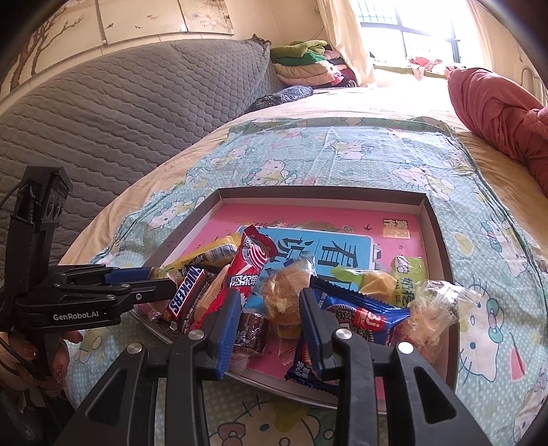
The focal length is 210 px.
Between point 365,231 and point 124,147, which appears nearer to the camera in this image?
point 365,231

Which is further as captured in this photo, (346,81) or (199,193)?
(346,81)

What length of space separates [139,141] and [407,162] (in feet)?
2.57

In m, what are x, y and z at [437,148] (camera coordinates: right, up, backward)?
(0.376, 0.209, -0.331)

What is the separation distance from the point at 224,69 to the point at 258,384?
1.32m

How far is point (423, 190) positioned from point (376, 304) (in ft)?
0.78

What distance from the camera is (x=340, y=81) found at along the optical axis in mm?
1308

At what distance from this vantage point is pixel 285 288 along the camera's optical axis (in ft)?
0.51

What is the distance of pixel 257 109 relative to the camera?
1.02m

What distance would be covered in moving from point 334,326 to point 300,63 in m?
1.91

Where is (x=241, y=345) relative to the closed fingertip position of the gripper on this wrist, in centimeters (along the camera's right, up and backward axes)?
(-2.1, -3.5, -0.1)

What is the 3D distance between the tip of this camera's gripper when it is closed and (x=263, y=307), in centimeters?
3.1

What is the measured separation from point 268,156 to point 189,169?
0.21 m

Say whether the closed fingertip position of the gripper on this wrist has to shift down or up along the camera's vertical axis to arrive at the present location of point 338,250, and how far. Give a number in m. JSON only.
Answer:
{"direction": "up", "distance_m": 0.026}

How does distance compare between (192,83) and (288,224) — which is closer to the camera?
(288,224)

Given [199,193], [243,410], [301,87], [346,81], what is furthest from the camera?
[346,81]

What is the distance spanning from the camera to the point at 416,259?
0.16 meters

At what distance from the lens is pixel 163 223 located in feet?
1.08

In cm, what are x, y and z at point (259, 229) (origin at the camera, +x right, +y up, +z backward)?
(-1.6, 1.4, -26.6)

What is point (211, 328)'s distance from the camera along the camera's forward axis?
0.274ft

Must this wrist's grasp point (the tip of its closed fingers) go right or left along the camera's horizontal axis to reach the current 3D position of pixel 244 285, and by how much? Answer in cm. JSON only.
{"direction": "left", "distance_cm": 2.2}

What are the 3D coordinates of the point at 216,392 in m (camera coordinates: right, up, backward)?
(-0.043, -0.119, -0.130)

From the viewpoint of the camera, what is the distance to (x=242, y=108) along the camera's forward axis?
1020 mm

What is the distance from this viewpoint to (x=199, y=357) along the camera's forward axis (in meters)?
0.07

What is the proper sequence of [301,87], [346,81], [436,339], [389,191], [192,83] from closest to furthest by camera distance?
[436,339]
[389,191]
[192,83]
[301,87]
[346,81]

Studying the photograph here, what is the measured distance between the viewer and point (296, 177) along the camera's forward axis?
0.35 m

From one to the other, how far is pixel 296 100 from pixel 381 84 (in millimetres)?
1619
